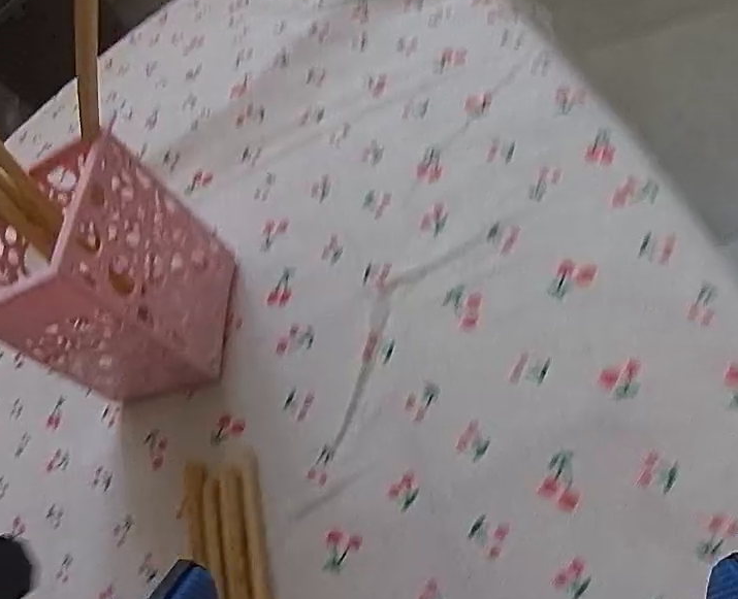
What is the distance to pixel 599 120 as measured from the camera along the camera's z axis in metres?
0.263

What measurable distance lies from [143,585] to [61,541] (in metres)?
0.065

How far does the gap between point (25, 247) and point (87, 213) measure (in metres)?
0.069

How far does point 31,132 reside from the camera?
50.4cm

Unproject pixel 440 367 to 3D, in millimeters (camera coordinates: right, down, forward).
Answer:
(26, 25, 234)

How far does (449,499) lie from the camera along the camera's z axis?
208 millimetres

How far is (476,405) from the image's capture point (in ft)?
0.724

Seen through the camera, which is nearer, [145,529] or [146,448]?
[145,529]

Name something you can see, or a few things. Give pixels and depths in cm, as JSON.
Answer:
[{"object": "dark bin", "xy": [22, 12], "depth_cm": 79.4}]

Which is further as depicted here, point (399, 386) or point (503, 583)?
point (399, 386)

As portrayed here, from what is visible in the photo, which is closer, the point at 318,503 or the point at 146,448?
the point at 318,503

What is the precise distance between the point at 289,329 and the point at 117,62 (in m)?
0.356

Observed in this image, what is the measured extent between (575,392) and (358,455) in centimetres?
8.2

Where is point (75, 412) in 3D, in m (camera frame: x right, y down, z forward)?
(-0.158, 0.055, 0.311)

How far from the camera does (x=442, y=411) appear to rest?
22.5 cm

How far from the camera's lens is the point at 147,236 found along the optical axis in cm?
24.6

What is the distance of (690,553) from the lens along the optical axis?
166 mm

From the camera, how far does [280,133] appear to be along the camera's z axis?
343 millimetres
